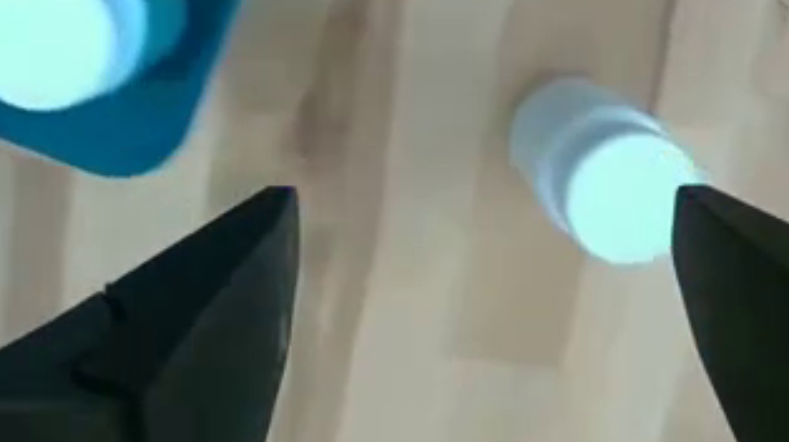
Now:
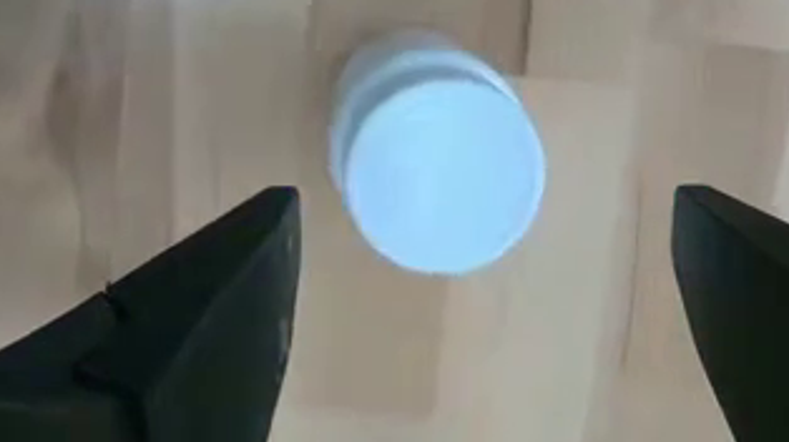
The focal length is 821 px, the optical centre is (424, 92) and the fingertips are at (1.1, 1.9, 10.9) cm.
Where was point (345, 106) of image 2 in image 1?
[523, 129]
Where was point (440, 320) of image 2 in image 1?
[576, 293]
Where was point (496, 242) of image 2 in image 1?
[644, 242]
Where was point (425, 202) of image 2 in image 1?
[592, 200]
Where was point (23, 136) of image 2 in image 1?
[277, 140]
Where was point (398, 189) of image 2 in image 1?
[570, 190]
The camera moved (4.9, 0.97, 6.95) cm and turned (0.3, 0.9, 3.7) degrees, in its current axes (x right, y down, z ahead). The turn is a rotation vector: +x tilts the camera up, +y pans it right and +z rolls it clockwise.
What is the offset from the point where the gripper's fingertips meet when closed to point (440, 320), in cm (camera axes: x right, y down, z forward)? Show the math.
Match in image 1: (576, 293)
Lens distortion: small
Corrected for the turn = (576, 293) rotated by (-0.3, -0.9, -3.7) degrees = (576, 287)
Parallax in x = 576 - 440 = 136 px
Pixels from centre = 576 - 424 = 152 px
Depth = (focal length * move right - pixels from centre * move ahead) / parallax = (821 * 4.9 - 152 * 6.95) / 136 = (4022.9 - 1056.4) / 136 = 2966.5 / 136 = 21.8 cm
Right of the camera = (x - centre x) * depth / focal length = (440 - 424) * 21.8 / 821 = 0.4 cm
Down from the camera = (y - centre y) * depth / focal length = (320 - 92) * 21.8 / 821 = 6.1 cm
From the fingertips = (right, down, depth) - fingertips = (0.4, 6.1, 21.8) - (1.1, 1.9, 10.9) = (-0.7, 4.2, 10.9) cm
Between the fingers? no
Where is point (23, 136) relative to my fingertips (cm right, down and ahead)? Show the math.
Match in image 1: (277, 140)
Lens distortion: small
Corrected for the turn = (277, 140) rotated by (-0.3, -0.9, -3.7) degrees = (267, 154)
Parallax in x = 267 - 23 = 244 px
Pixels from centre = 267 - 424 = -157 px
Depth = (focal length * move right - pixels from centre * move ahead) / parallax = (821 * 4.9 - (-157) * 6.95) / 244 = (4022.9 - (-1091.15)) / 244 = 5114.05 / 244 = 21.0 cm
Right of the camera = (x - centre x) * depth / focal length = (23 - 424) * 21.0 / 821 = -10.3 cm
Down from the camera = (y - centre y) * depth / focal length = (136 - 92) * 21.0 / 821 = 1.1 cm
From the fingertips = (right, down, depth) - fingertips = (-10.3, 1.1, 21.0) - (1.1, 1.9, 10.9) = (-11.4, -0.8, 10.1) cm
Between the fingers? no
